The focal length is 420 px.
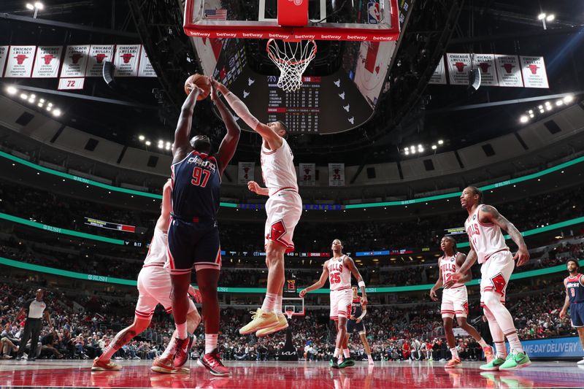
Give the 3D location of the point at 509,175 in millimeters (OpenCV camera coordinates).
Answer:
(17311, -1508, 33375)

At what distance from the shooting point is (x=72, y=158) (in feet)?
107

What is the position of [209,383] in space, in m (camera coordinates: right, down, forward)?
(-0.65, 1.49, 3.32)

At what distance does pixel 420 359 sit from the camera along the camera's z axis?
22.5 meters

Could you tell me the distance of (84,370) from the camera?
17.6 feet

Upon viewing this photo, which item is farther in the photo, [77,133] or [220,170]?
[77,133]

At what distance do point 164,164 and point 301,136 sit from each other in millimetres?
15193

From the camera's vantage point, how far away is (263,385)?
10.5ft

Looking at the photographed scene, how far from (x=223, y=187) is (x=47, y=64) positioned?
2218cm

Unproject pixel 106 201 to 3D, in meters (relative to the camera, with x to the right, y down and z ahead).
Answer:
(-16.06, 0.63, 36.47)

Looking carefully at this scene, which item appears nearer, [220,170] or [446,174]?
[220,170]

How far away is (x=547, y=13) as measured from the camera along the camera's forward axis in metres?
21.0

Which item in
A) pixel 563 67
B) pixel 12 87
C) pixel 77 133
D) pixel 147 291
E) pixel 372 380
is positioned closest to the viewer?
pixel 372 380

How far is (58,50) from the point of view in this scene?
15930 mm

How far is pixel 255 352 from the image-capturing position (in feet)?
79.2

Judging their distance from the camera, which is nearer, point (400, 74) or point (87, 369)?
point (87, 369)

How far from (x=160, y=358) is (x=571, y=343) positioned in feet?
40.8

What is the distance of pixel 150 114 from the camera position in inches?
1174

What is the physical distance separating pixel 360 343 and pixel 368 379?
24.1 m

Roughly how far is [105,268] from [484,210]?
34.4 metres

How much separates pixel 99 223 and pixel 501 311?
111ft

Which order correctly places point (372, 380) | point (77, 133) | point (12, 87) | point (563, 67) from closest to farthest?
1. point (372, 380)
2. point (12, 87)
3. point (563, 67)
4. point (77, 133)

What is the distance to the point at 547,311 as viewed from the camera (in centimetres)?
2497
